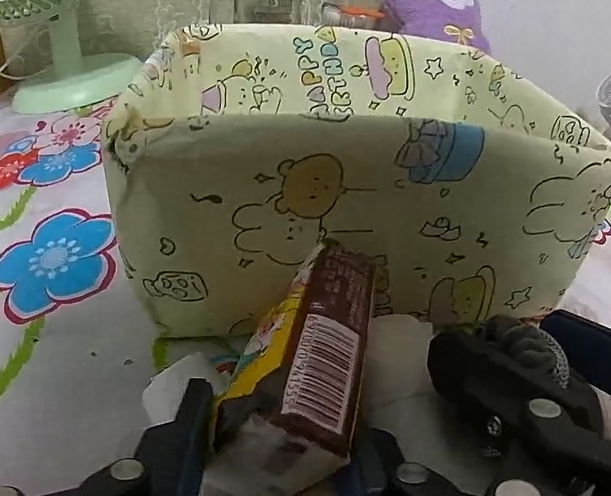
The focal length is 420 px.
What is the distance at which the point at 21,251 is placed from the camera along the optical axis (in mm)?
205

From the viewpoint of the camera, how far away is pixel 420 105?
0.26m

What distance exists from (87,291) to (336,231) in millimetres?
129

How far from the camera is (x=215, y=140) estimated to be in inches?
4.19

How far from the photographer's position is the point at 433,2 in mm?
448

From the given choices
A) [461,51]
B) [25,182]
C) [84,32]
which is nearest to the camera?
[461,51]

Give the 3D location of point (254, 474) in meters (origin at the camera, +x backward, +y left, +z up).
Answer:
(-0.089, 0.011, -0.053)

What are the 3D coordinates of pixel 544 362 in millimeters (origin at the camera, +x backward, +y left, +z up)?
(-99, -66, -29)

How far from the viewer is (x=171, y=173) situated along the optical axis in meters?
0.11

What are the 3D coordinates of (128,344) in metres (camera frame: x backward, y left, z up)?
(-0.165, 0.075, -0.041)

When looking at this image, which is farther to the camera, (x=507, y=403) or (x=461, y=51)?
(x=461, y=51)

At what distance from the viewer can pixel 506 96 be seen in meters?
0.21

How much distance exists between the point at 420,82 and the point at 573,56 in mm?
636

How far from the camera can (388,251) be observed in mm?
145

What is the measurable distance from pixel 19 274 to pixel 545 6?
816mm

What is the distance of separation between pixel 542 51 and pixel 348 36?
1.982 feet

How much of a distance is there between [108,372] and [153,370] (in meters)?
0.02

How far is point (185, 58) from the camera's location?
0.690ft

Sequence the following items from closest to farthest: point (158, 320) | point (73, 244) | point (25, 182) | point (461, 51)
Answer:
1. point (158, 320)
2. point (73, 244)
3. point (461, 51)
4. point (25, 182)

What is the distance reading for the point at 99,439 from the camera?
5.13 inches

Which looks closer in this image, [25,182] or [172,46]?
[172,46]

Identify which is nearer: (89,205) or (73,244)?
(73,244)

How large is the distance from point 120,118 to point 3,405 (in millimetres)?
129
